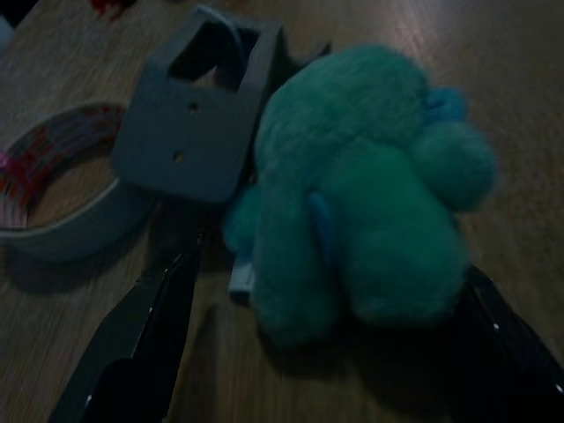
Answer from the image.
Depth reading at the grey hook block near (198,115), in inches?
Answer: ~4.5 inches
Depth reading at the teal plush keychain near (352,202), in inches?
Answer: ~3.1 inches
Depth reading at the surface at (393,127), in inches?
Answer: ~3.5 inches
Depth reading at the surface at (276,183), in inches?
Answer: ~3.4 inches
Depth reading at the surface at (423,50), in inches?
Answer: ~7.1 inches
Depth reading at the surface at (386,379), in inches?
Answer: ~3.7 inches
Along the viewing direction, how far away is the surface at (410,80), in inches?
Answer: ~3.7 inches
